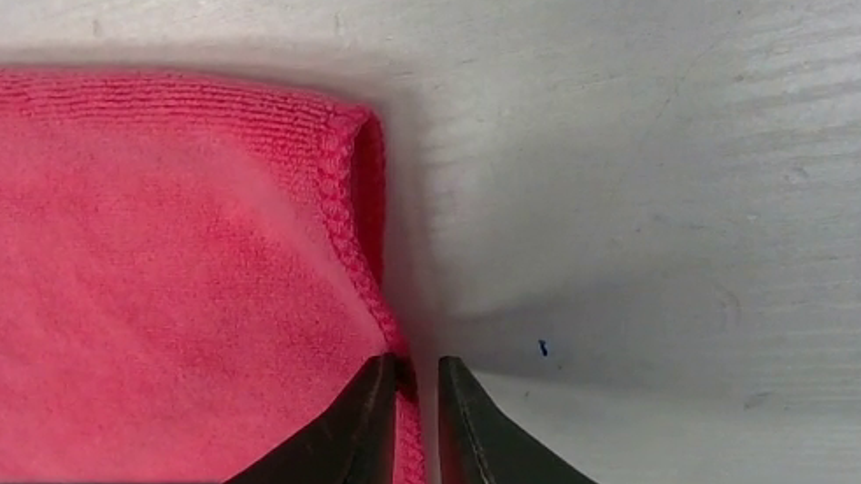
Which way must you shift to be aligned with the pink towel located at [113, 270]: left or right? Left
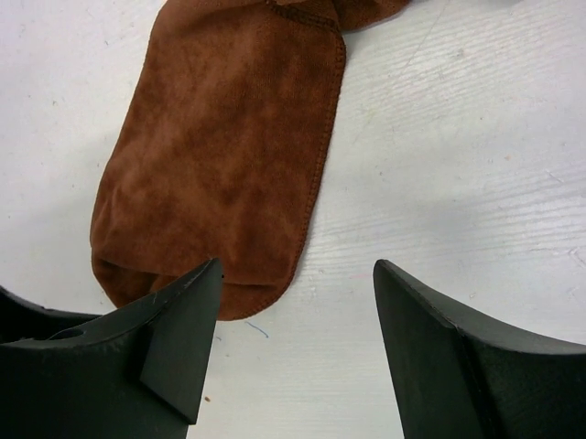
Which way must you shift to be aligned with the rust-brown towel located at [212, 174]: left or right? Left
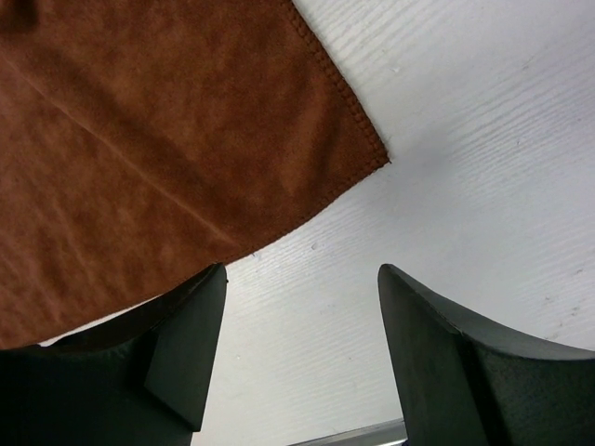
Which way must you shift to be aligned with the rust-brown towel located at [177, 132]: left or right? Left
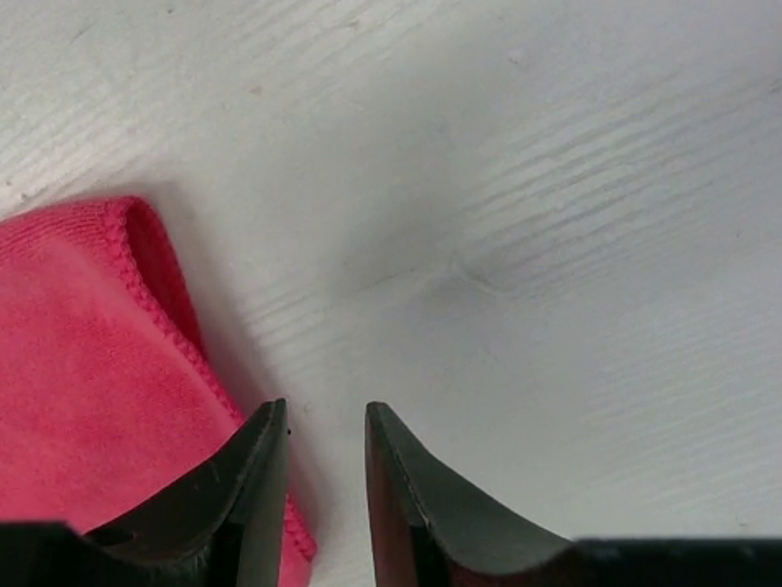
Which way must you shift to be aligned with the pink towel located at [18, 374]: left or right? Left
